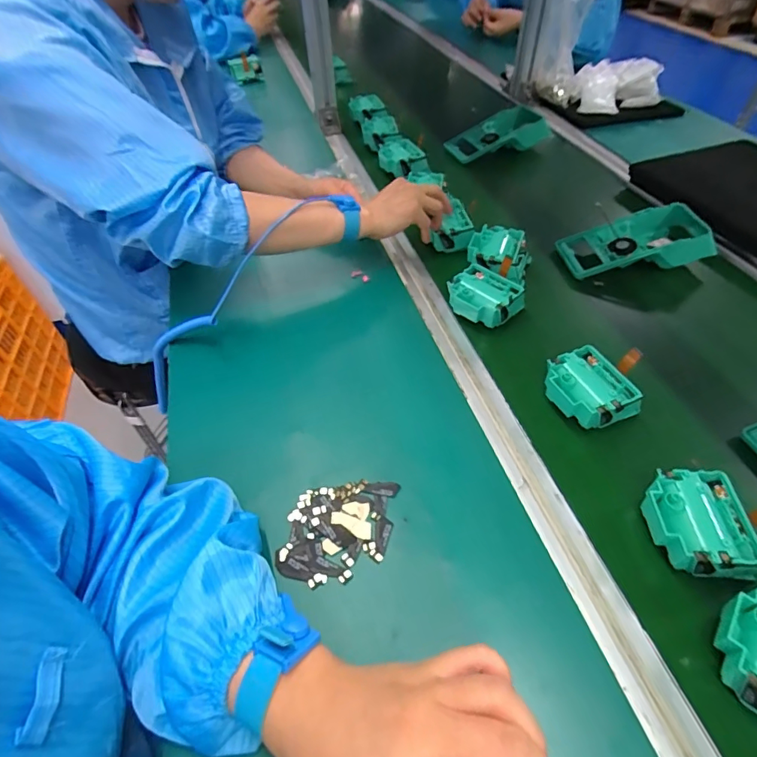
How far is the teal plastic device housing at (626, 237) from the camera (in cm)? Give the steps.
Edges: (560, 257), (710, 227)
Real size ≈ 20.9 cm
Apparent size = sqrt((710 - 560)^2 + (257 - 227)^2) = 153 px
Focal length ≈ 450 px
Distance = focal length * real size / apparent size = 450 * 20.9 / 153 = 61.5 cm
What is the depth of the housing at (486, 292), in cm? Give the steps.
Edges: (448, 281), (517, 314)
Real size ≈ 9.3 cm
Apparent size = sqrt((517 - 448)^2 + (314 - 281)^2) = 76 px
Distance = focal length * real size / apparent size = 450 * 9.3 / 76 = 55.1 cm
